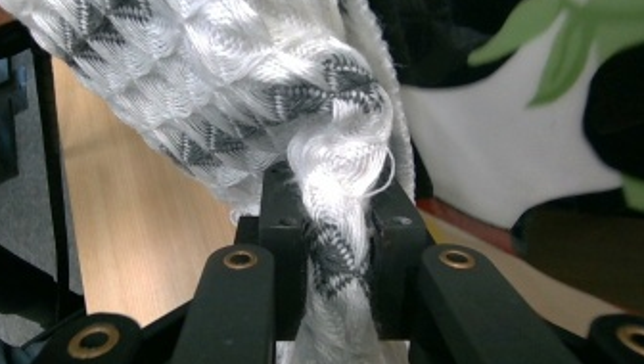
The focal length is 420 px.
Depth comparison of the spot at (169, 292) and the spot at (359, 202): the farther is the spot at (169, 292).
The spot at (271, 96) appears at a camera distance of 85 millimeters.
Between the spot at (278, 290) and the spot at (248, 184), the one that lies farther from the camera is the spot at (248, 184).
